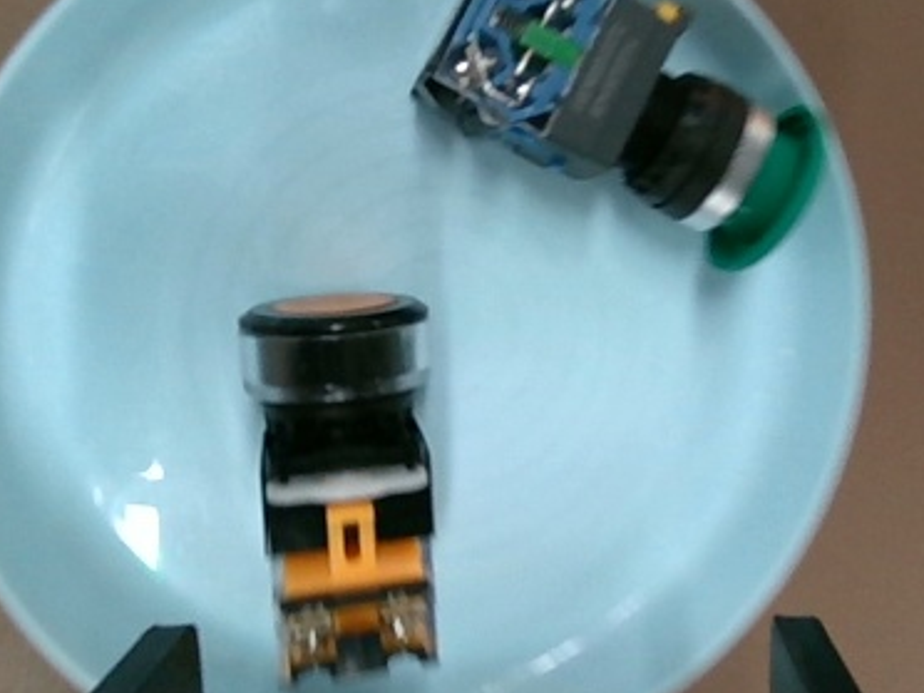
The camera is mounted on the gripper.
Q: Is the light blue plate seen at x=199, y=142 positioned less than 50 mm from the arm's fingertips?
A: no
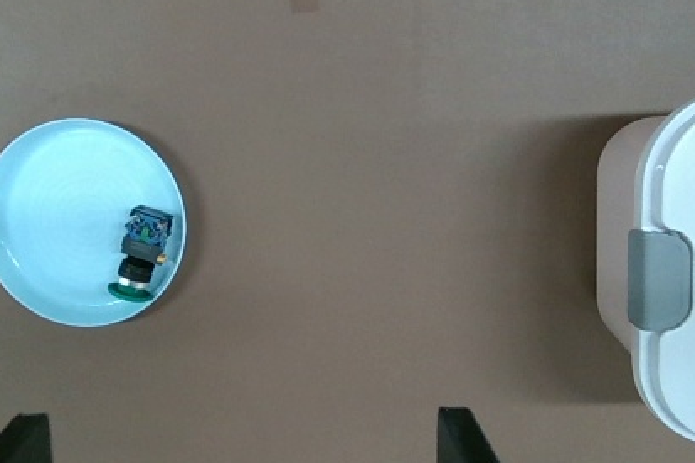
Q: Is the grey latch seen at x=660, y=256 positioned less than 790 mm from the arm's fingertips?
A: yes
